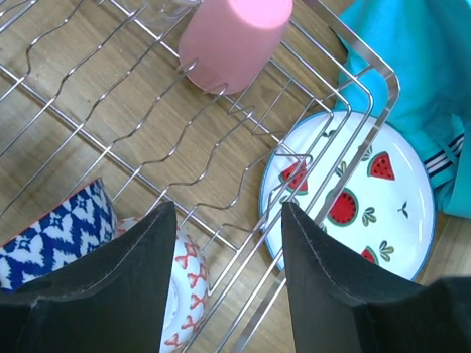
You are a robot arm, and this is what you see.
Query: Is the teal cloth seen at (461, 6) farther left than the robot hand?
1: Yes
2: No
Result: 2
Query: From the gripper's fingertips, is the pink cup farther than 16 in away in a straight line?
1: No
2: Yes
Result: 1
